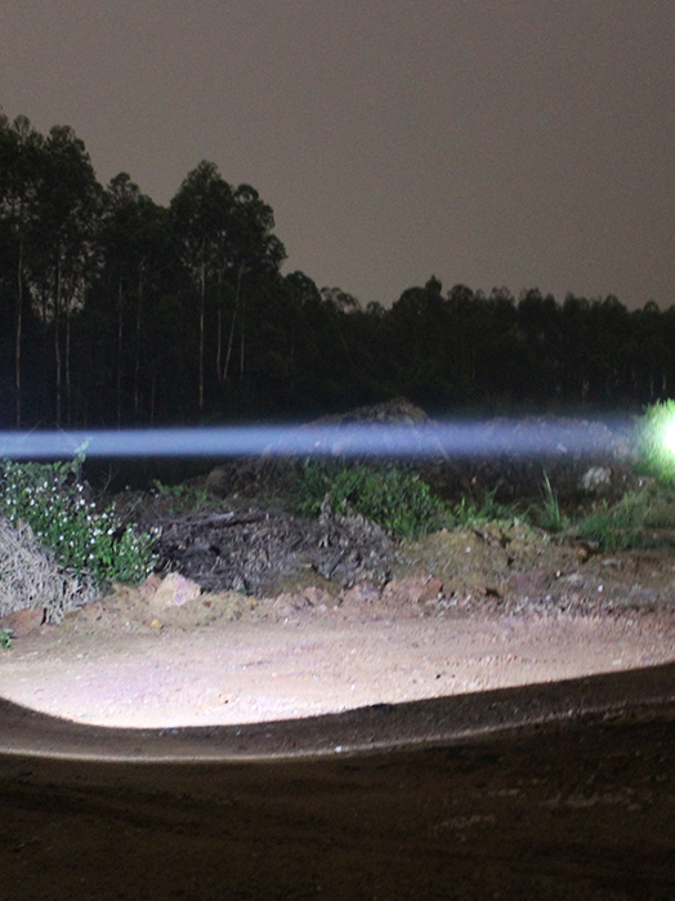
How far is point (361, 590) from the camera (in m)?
8.92
